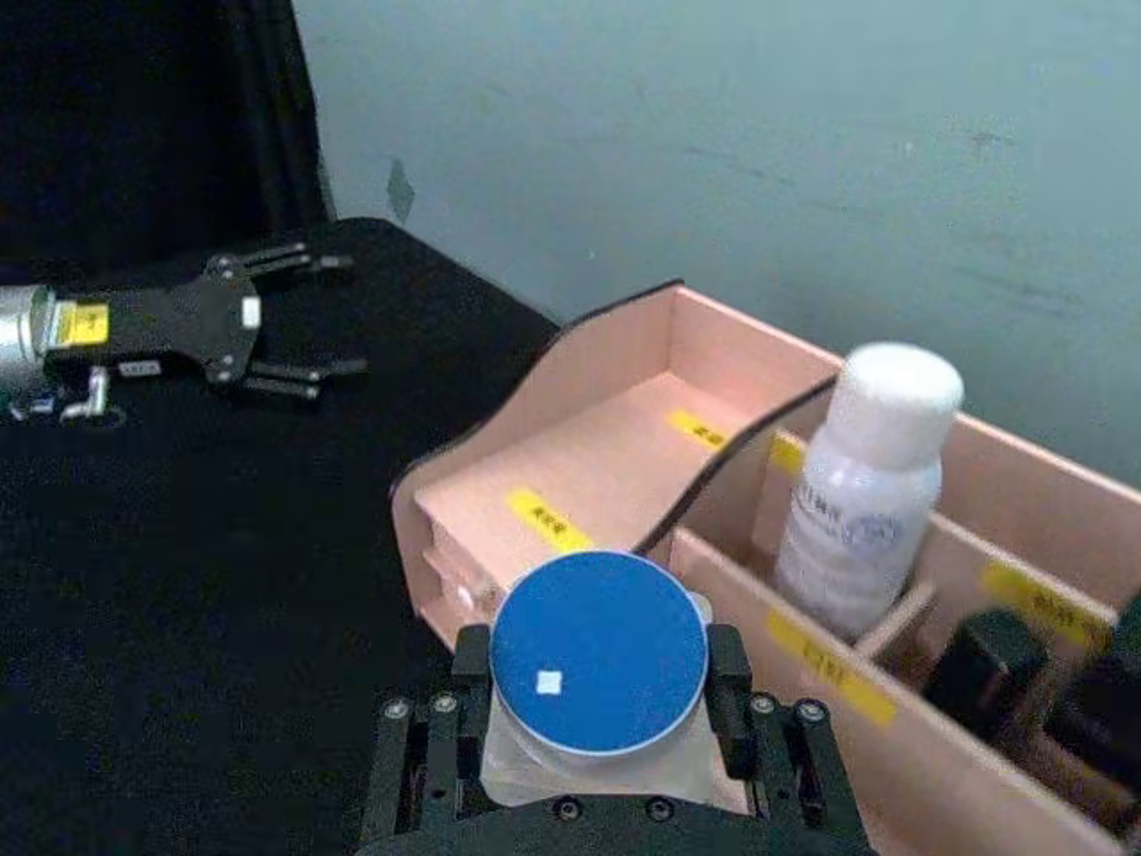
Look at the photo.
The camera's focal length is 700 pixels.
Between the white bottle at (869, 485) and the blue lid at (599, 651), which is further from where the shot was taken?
The white bottle is the more distant one.
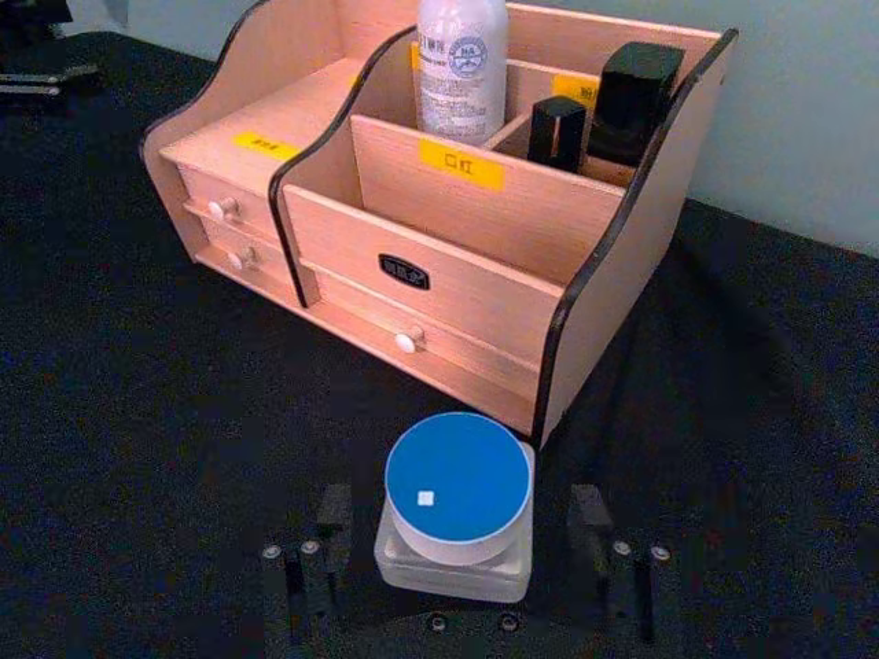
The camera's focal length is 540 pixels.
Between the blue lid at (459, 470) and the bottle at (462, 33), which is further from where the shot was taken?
The bottle is the more distant one.
